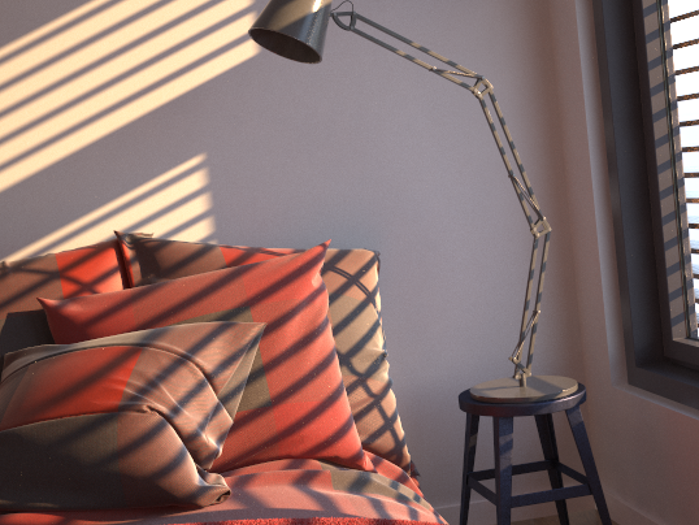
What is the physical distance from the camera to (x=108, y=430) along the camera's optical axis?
224cm

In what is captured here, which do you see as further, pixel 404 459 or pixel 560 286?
pixel 560 286

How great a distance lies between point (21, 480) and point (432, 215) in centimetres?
163

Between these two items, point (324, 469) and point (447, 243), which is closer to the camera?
point (324, 469)

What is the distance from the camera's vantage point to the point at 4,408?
7.82 ft

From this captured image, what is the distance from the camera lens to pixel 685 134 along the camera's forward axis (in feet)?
10.4

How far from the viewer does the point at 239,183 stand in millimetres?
3350

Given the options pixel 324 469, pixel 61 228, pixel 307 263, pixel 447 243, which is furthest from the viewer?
pixel 447 243

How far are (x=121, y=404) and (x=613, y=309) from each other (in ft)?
5.47

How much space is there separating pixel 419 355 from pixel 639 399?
0.64 metres

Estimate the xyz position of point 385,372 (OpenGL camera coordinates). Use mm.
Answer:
(92, -290, -3063)

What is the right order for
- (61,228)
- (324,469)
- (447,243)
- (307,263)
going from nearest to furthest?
(324,469) < (307,263) < (61,228) < (447,243)

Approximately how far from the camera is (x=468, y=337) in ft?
11.6

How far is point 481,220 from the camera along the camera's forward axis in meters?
3.51

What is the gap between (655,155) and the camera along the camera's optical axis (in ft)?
10.7

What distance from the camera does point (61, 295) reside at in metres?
2.92

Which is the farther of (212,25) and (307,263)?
(212,25)

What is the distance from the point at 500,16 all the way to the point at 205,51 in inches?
34.8

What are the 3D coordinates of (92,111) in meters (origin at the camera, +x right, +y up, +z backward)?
(-0.73, 0.43, -3.25)

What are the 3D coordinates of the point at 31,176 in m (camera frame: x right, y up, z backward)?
(-0.91, 0.25, -3.22)

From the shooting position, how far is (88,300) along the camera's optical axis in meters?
2.82

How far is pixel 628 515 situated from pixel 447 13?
5.07 feet

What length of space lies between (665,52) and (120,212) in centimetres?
157
